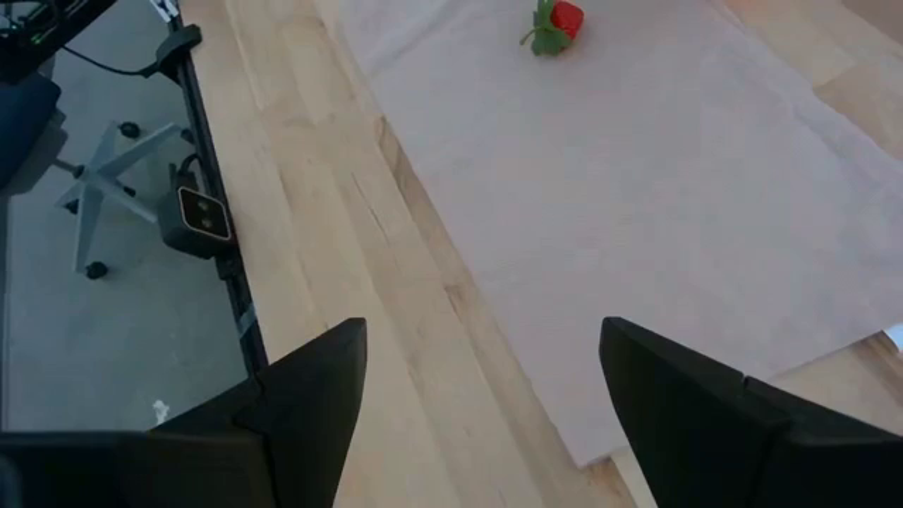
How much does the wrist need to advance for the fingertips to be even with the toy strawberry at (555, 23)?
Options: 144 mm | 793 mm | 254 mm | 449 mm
254 mm

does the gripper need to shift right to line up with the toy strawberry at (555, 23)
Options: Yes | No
Yes

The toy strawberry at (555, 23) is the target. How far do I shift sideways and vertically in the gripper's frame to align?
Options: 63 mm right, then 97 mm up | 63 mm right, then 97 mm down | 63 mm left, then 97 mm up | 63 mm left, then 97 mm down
63 mm right, then 97 mm up

